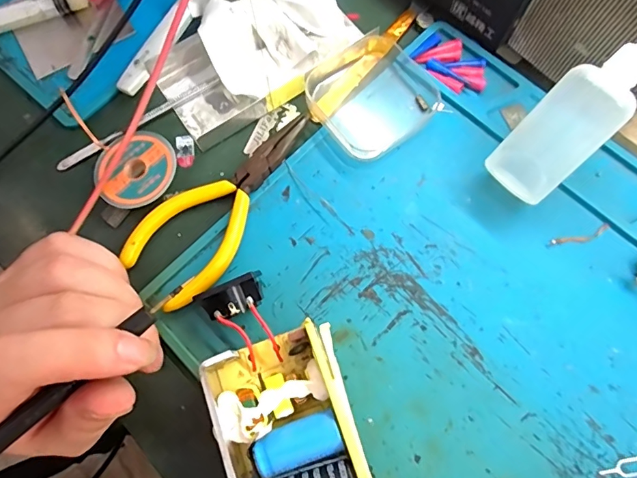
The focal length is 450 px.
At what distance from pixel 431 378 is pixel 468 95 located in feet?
0.539

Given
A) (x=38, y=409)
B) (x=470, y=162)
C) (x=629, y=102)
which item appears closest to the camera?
(x=38, y=409)

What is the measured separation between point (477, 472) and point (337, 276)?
0.112 meters

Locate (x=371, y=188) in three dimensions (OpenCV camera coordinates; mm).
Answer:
(30, -29, 255)

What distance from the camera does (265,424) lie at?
0.196 m

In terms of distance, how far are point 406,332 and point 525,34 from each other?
0.588 feet

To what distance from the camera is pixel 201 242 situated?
245 mm

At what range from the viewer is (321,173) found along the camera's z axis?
0.846 ft

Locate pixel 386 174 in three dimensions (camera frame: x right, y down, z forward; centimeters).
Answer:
(3.8, -3.7, 25.7)

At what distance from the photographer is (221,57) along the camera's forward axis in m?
0.269

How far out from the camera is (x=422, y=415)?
22.0 cm

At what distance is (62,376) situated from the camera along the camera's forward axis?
147mm

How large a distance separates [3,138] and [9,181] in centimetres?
2.5

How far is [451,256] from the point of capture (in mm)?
242

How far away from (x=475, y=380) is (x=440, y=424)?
0.028 meters

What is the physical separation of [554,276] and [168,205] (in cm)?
20.9

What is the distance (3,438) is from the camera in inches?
6.32

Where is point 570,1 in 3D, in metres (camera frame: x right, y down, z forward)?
(0.125, -0.118, 0.226)

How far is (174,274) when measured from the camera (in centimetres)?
24.1

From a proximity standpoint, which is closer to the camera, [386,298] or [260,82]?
[386,298]

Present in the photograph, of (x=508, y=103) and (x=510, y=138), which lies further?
(x=508, y=103)

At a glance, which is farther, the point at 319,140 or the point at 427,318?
the point at 319,140

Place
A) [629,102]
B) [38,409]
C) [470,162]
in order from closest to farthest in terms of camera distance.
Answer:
[38,409], [629,102], [470,162]
